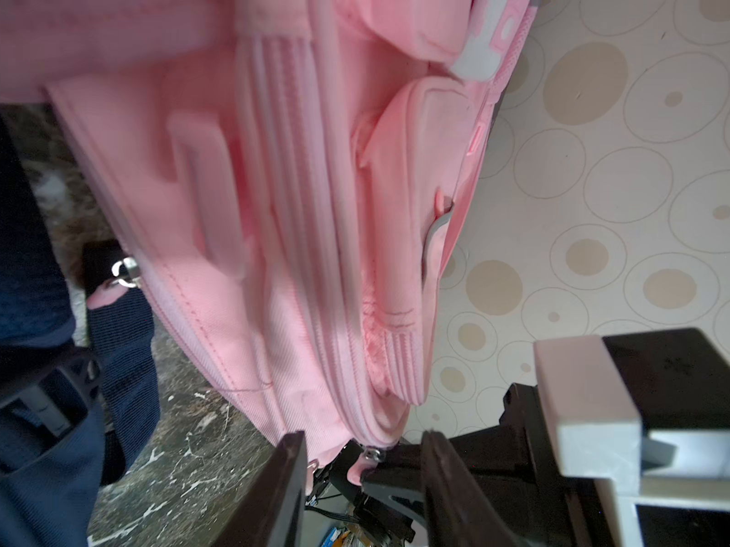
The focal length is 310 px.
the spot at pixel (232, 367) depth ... 5.0 inches
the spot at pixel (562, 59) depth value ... 18.7 inches
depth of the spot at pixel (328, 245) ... 3.5 inches
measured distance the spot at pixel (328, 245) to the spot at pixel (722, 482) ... 4.8 inches
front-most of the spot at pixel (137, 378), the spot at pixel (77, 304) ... The spot at pixel (77, 304)
